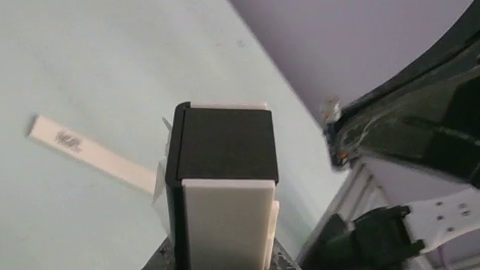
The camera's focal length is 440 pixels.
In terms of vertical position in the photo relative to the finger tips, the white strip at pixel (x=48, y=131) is further up.
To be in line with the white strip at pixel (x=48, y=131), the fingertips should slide 18 centimetres to the left.
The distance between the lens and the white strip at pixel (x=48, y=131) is 44 centimetres.
